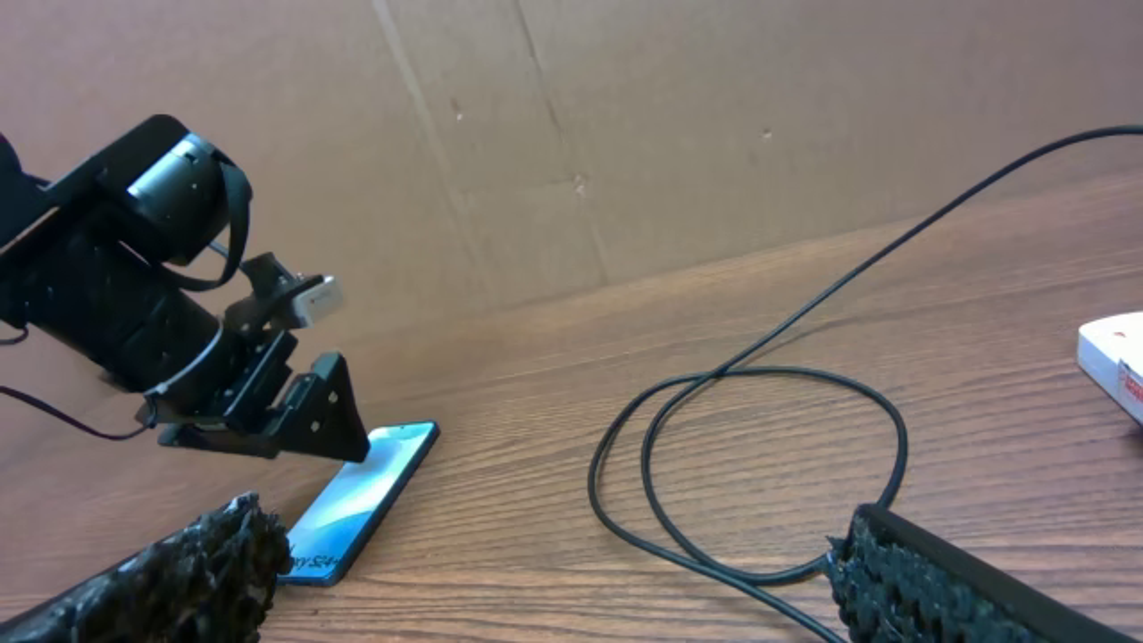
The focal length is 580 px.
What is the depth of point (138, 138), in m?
0.299
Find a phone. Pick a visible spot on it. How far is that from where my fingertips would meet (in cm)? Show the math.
Where the fingertips would meet: pixel (564, 531), depth ≈ 9.5 cm
Phone: pixel (334, 527), depth ≈ 41.4 cm
Forward = object depth − fingertip depth = 41.4 − 9.5 = 31.9 cm
Right of the fingertips ≈ -16.6 cm
Down from the fingertips ≈ 11.5 cm
Straight-line distance = √(forward² + right² + down²) = √(31.9² + (-16.6)² + 11.5²) = 37.8 cm
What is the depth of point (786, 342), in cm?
43.4
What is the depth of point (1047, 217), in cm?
45.6
